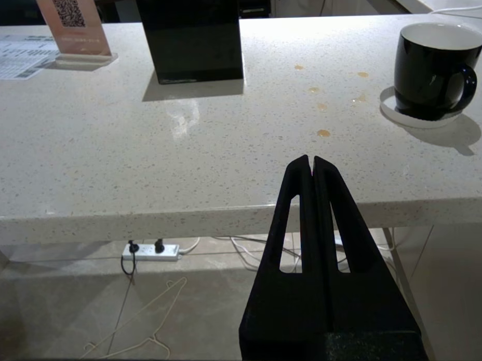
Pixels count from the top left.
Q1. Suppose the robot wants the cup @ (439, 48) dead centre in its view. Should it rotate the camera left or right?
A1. Right.

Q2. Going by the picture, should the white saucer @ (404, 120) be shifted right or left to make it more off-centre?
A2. Right.

